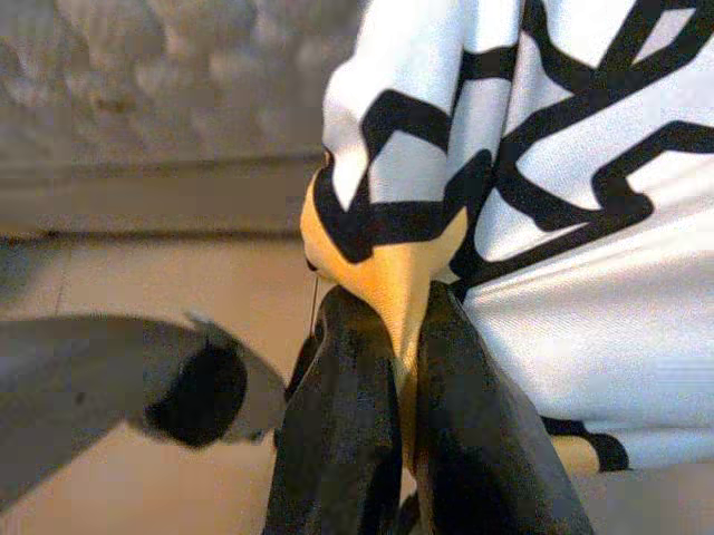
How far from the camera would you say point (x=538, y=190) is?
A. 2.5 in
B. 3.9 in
B
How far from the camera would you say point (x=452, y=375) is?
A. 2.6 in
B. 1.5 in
A
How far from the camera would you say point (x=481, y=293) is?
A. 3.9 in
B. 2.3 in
A
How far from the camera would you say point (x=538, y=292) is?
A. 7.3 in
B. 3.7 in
B
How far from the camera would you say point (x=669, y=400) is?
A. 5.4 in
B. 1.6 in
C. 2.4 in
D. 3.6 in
D
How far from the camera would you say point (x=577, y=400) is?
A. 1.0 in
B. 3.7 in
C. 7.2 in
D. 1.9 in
B
